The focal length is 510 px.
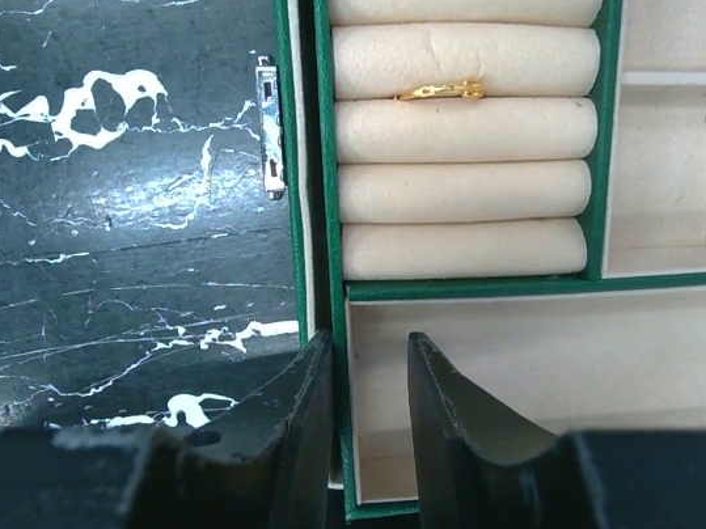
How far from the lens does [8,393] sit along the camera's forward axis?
22.1cm

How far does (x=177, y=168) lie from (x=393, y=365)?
0.356 ft

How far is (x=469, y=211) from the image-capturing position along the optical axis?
0.460ft

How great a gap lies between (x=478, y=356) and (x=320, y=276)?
6.1 cm

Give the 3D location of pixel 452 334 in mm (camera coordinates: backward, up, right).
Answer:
(-166, -23, 33)

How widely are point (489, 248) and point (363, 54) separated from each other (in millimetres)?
62

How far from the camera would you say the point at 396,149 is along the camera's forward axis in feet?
0.440

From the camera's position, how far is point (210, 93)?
18.8cm

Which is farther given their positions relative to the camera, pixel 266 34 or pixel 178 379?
pixel 178 379

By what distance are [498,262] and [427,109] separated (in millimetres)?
47

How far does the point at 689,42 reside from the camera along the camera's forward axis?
0.158 metres

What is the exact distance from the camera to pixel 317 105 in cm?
13.6

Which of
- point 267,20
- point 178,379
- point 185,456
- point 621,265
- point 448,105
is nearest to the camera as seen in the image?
point 185,456

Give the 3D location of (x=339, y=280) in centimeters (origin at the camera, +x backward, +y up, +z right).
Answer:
(-14.2, -0.5, -0.3)

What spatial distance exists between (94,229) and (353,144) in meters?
0.122

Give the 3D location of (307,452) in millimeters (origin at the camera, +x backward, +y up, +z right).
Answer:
(-85, -31, -8)

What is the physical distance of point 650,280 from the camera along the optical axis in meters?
0.150

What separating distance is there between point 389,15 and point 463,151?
38 mm

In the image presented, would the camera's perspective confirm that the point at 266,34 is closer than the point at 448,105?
No

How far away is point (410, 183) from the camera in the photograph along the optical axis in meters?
0.137

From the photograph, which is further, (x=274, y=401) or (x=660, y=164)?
(x=660, y=164)

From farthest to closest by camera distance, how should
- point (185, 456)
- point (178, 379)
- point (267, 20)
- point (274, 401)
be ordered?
point (178, 379), point (267, 20), point (274, 401), point (185, 456)

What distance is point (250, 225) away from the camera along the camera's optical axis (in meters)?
0.202
